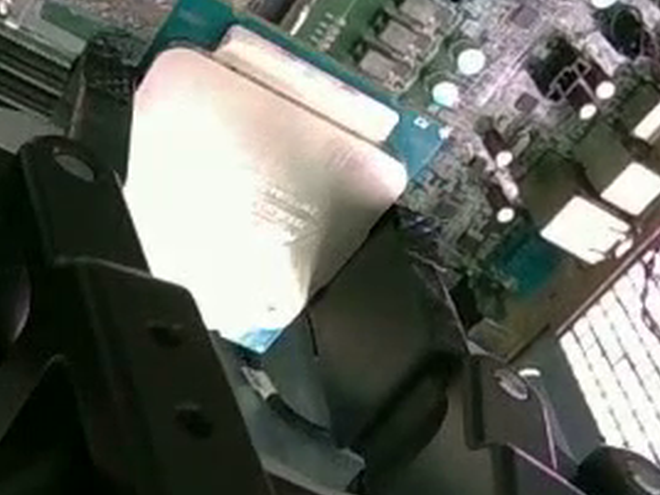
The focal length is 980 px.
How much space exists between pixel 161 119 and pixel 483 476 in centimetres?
6.7

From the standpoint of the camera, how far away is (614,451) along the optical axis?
0.121 m

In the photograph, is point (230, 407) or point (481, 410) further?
point (481, 410)

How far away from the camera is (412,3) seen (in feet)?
0.951

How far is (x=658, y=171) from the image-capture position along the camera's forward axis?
31.0cm

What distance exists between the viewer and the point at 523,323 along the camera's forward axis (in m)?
0.343

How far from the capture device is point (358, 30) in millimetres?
298

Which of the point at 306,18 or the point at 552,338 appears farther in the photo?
the point at 552,338

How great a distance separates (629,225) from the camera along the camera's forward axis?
31.7 centimetres

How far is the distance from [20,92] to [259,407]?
0.124 m

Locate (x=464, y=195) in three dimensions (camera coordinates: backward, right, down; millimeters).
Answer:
(-338, 43, -17)

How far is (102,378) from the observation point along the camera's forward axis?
0.251 feet

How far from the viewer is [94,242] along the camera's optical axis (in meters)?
0.095

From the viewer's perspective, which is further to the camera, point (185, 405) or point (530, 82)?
point (530, 82)

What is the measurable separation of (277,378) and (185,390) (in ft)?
0.809

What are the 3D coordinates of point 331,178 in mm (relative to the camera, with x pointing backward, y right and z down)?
(-148, 0, -10)

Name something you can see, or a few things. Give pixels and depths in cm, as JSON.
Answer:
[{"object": "cpu", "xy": [259, 176], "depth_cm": 14.6}]
